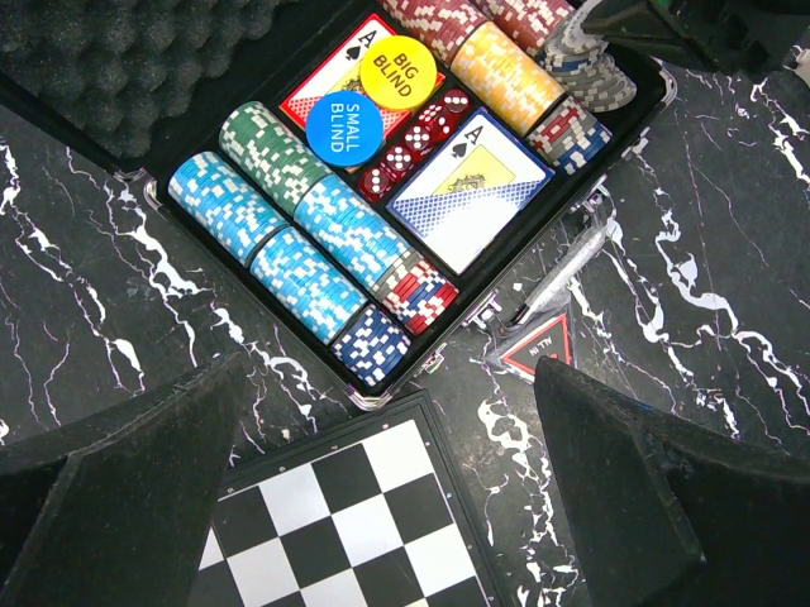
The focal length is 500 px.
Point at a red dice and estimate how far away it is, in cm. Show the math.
Location: (375, 183)
Endpoints: (364, 194), (387, 172)
Span in the image = √((387 - 364)² + (194 - 172)²) = 32 px
Physical span ≈ 2.1 cm
Distance from the camera = focal length × physical span / span in the image = 500 × 2.1 / 32 = 32.8 cm
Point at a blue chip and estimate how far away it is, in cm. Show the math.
Location: (344, 123)
Endpoints: (306, 128), (382, 128)
Span in the image = 382 - 306 = 76 px
Physical span ≈ 4.9 cm
Distance from the camera = focal length × physical span / span in the image = 500 × 4.9 / 76 = 32.2 cm
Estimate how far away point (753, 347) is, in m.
0.349
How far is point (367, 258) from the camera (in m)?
0.300
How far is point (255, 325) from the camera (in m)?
0.342
